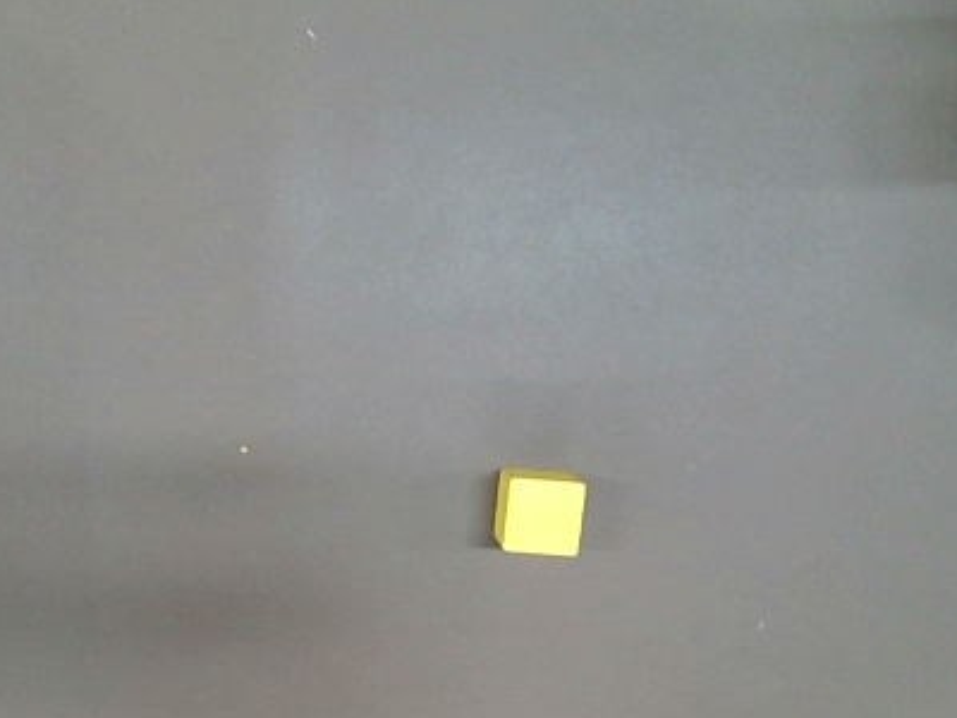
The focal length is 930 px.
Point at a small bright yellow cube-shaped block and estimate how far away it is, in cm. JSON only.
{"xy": [539, 518], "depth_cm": 60.4}
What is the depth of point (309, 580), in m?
0.66
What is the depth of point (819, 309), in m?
0.62
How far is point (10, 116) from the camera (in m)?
0.60
